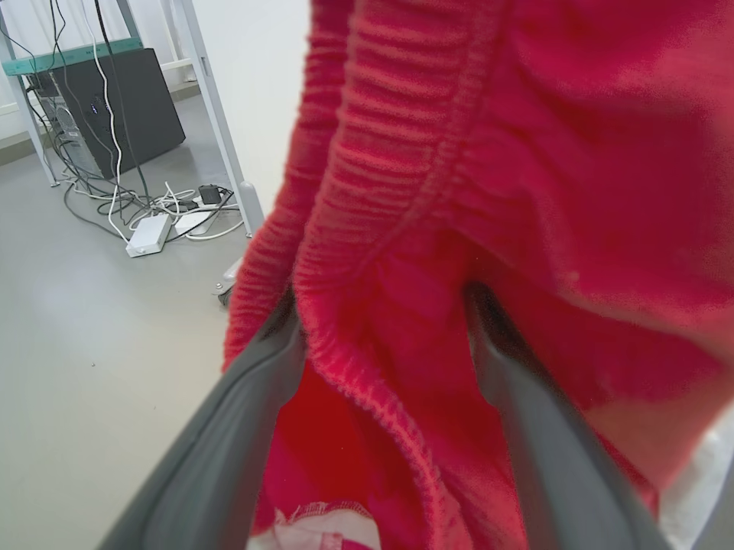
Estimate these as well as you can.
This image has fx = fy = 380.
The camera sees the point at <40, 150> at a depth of 5 ft.
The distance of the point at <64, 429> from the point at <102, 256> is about 2 ft.
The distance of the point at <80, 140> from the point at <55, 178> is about 1 ft.
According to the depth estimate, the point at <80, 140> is 5 ft from the camera.
